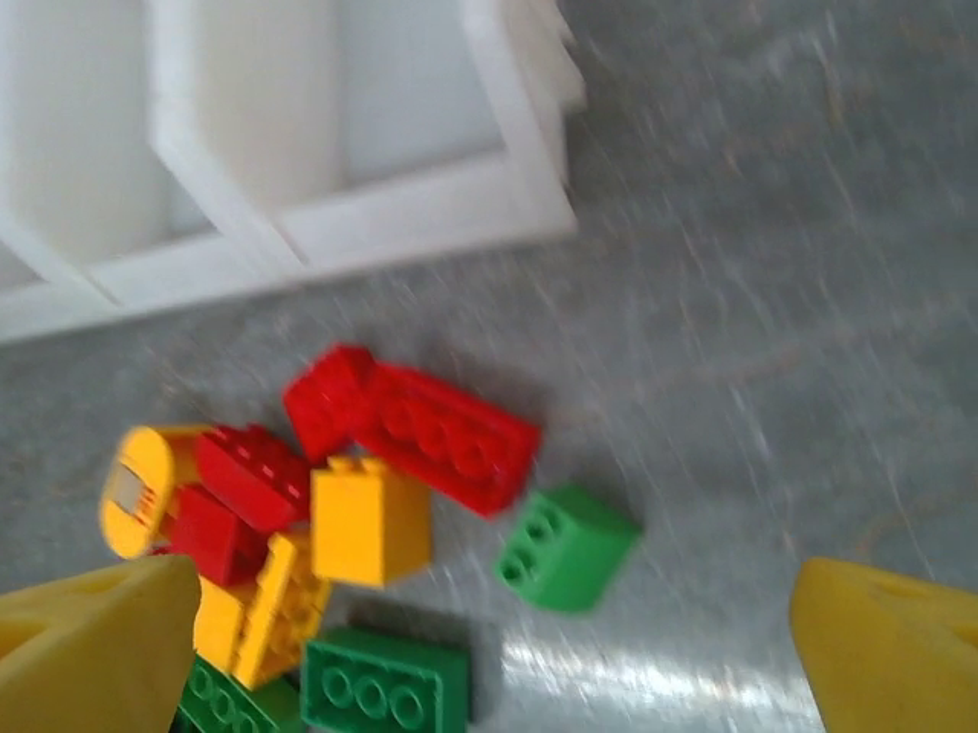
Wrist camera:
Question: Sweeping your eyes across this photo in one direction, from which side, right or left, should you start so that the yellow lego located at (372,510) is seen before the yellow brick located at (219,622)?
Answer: right

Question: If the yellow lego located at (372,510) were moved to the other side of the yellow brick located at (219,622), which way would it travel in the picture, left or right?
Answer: left

